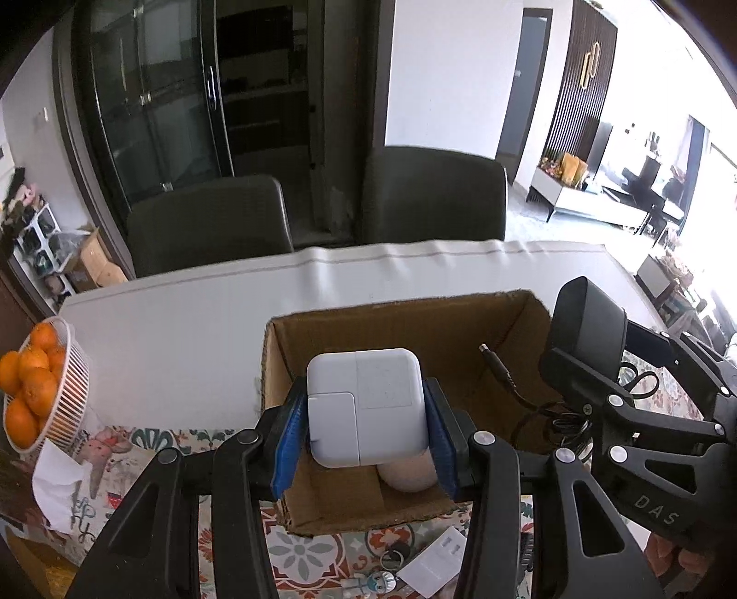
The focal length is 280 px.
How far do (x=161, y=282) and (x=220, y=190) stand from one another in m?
0.204

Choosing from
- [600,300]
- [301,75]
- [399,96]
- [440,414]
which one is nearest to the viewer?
[440,414]

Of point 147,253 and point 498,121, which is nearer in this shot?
point 147,253

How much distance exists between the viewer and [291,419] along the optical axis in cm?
8.8

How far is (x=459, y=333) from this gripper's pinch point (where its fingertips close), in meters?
0.154

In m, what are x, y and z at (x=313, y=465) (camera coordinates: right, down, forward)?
(-0.054, 0.160, 0.264)

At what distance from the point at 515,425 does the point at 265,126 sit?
3210 mm

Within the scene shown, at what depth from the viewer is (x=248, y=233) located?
48.0 centimetres

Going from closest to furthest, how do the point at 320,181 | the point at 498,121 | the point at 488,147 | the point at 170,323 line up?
the point at 170,323, the point at 498,121, the point at 488,147, the point at 320,181

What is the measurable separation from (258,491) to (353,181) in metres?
1.579

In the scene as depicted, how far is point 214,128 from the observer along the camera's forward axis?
93.5 centimetres

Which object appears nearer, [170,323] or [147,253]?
[170,323]

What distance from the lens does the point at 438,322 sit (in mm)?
235

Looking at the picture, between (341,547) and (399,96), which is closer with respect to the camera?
(341,547)

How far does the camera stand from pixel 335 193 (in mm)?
1483

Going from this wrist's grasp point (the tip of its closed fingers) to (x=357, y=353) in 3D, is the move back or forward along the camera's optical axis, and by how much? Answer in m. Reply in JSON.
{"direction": "back", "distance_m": 0.025}

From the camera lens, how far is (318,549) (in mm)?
209

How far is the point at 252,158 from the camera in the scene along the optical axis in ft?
8.314

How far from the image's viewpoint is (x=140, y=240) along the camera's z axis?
43.9 cm

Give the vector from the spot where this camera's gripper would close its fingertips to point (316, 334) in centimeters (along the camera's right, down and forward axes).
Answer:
(-3.8, -1.9, 8.7)

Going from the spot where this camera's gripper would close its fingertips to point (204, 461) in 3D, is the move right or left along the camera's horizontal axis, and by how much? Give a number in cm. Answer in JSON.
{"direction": "left", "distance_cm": 4.8}

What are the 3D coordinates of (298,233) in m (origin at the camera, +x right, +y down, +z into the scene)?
(-0.414, -0.490, 1.665)

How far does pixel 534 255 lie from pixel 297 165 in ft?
8.054

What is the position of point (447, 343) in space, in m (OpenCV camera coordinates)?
(0.079, 0.028, 0.264)

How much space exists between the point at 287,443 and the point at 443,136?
1.397 metres

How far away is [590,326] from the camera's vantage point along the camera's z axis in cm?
10.6

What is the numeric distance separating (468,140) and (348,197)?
0.733 metres
